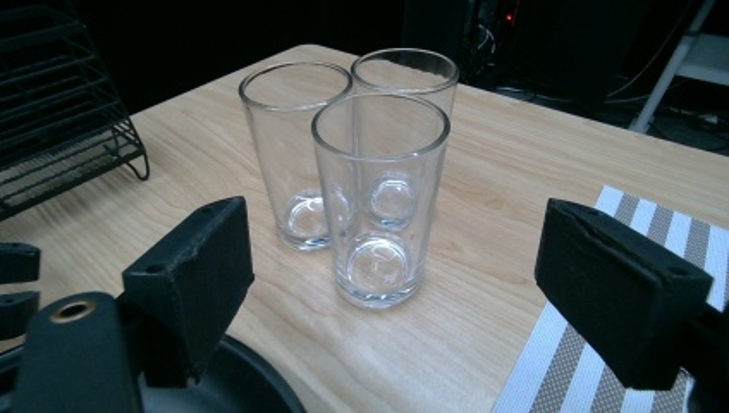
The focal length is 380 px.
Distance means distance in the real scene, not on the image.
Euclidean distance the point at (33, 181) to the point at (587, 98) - 164.6 centimeters.
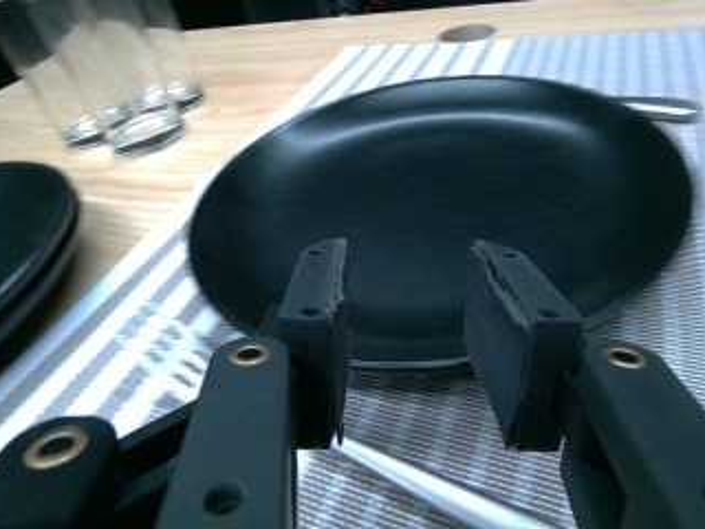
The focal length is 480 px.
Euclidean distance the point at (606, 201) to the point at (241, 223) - 16.4 centimeters.
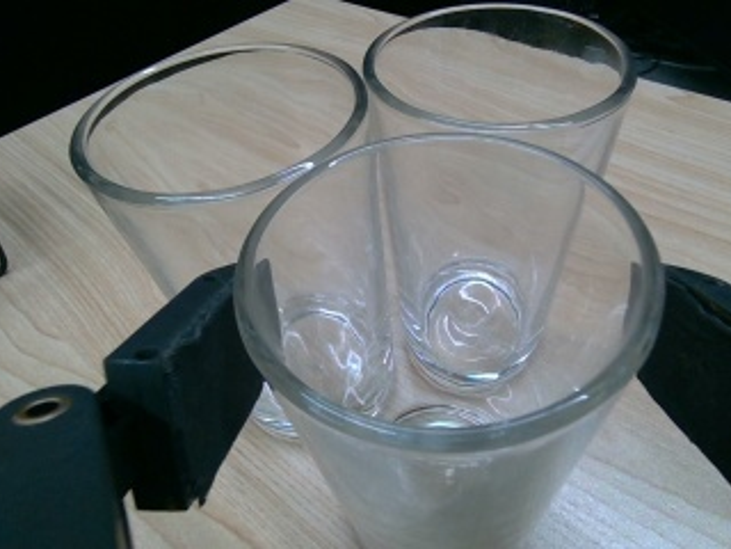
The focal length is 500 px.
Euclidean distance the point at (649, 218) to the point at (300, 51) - 18.0 centimeters.
